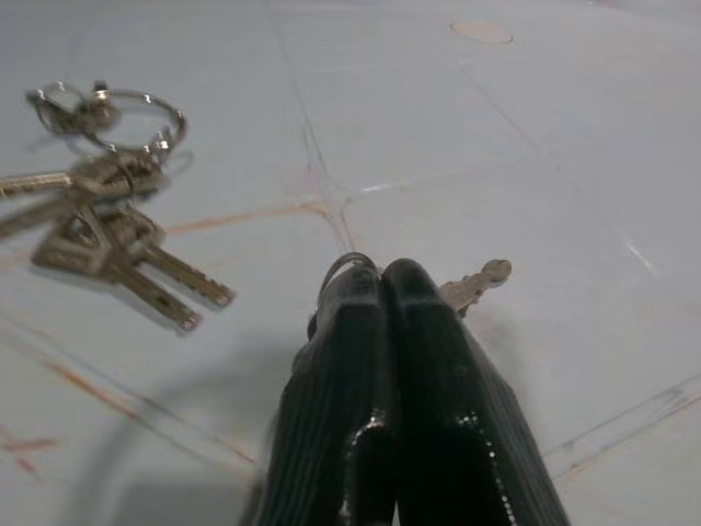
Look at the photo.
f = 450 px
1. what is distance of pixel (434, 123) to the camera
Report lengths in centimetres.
About 22.6 cm.
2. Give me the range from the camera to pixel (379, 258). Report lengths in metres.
About 0.151 m.
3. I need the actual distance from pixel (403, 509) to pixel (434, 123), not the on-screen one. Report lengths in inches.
About 7.7 in.
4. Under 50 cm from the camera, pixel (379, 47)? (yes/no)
Yes.
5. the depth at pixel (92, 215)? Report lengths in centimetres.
About 14.2 cm.
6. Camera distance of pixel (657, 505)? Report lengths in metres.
About 0.104 m.
